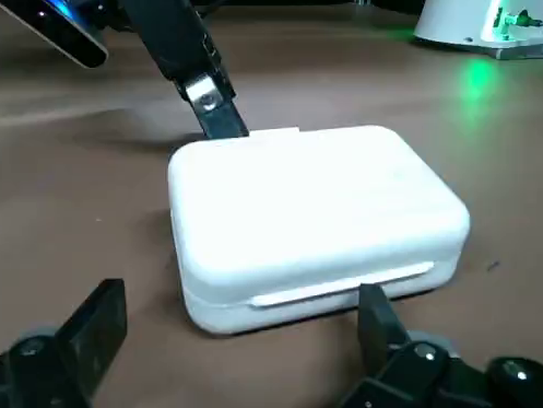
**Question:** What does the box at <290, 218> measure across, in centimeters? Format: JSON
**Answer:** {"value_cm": 10.6}

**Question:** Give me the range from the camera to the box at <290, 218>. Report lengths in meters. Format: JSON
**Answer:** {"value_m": 0.146}

